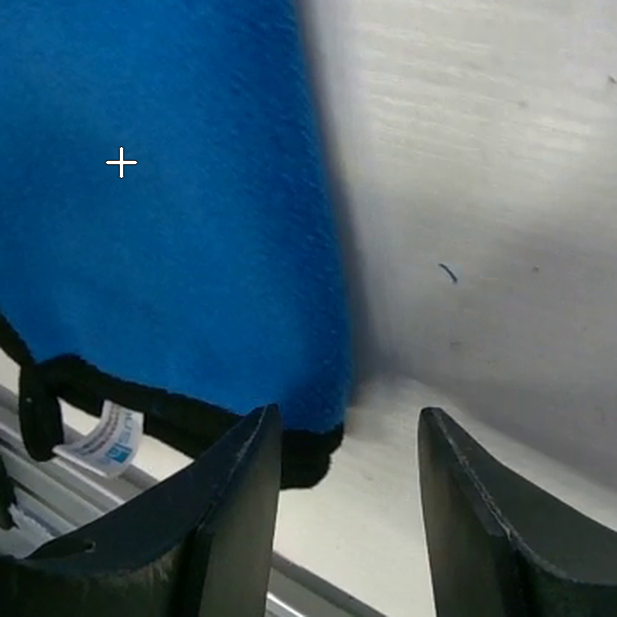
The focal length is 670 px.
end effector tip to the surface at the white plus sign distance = 80 millimeters
